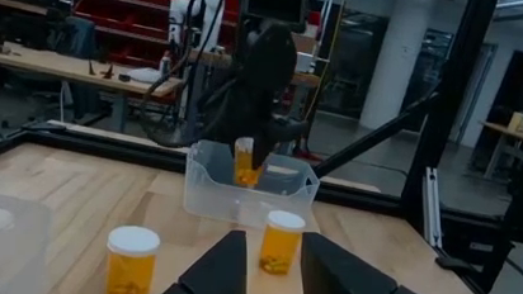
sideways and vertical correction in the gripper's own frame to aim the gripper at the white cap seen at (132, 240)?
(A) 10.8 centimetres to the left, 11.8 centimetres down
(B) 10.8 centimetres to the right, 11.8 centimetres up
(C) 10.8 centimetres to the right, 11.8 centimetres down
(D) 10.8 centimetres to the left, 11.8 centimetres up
A
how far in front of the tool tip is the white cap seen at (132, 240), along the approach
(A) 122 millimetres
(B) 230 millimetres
B
